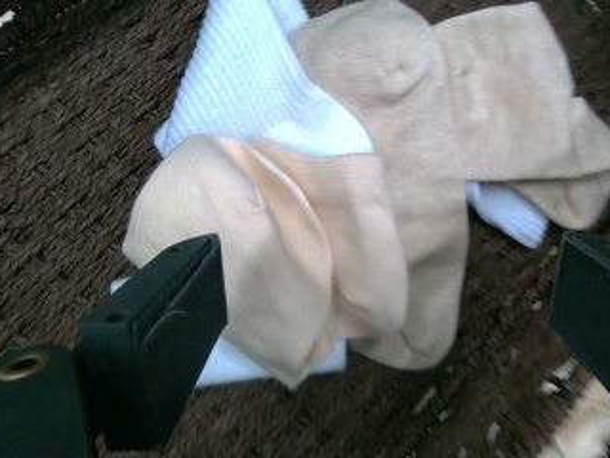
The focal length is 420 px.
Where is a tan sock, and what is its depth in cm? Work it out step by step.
Position in the image: (204, 195)
Edges: (155, 174), (328, 314)
Span in the image = sqrt((328 - 155)**2 + (314 - 174)**2) = 223 px
Physical span ~ 7.7 cm
Distance = focal length * physical span / span in the image = 420 * 7.7 / 223 = 14.5 cm
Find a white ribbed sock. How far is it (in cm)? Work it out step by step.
Position in the image: (504, 208)
Edges: (465, 184), (545, 234)
Span in the image = sqrt((545 - 465)**2 + (234 - 184)**2) = 94 px
Physical span ~ 4.7 cm
Distance = focal length * physical span / span in the image = 420 * 4.7 / 94 = 21.0 cm
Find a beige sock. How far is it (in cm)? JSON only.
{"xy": [366, 46], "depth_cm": 17.3}
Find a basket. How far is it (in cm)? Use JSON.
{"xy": [61, 88], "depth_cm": 17.7}
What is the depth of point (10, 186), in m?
0.170
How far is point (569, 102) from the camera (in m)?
0.190
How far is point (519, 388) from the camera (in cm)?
16.0
